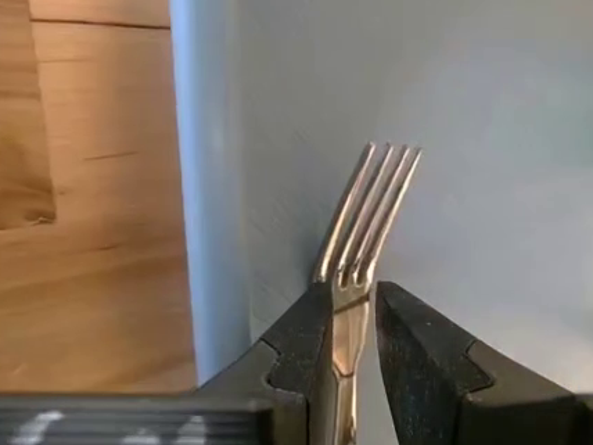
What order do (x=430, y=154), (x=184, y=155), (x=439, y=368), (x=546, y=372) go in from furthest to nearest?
1. (x=546, y=372)
2. (x=430, y=154)
3. (x=184, y=155)
4. (x=439, y=368)

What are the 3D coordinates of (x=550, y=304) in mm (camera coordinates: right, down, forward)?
(138, 44, 235)

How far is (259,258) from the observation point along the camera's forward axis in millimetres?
114

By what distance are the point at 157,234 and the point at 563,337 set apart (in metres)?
0.252

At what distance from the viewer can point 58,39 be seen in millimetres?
83

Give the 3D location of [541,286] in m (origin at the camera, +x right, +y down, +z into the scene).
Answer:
(0.126, 0.033, 0.224)

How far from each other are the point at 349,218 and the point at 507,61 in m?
0.098

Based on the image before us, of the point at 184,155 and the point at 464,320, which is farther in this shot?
the point at 464,320

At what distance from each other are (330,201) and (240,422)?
93 millimetres

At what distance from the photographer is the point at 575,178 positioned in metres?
0.228

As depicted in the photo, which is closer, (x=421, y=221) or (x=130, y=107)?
(x=130, y=107)

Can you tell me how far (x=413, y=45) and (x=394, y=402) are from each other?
103 millimetres

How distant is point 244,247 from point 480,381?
6.4 centimetres

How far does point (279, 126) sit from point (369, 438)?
0.112 m

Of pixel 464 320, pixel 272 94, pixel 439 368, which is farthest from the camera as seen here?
pixel 464 320

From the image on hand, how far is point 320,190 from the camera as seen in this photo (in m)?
0.122

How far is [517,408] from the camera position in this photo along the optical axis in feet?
0.148

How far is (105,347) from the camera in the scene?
0.320 ft

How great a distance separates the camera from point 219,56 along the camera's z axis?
0.302 feet

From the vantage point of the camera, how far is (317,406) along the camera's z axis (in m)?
0.070

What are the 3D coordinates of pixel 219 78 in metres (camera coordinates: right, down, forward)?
(-0.015, -0.029, 0.092)

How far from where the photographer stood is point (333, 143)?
123 mm
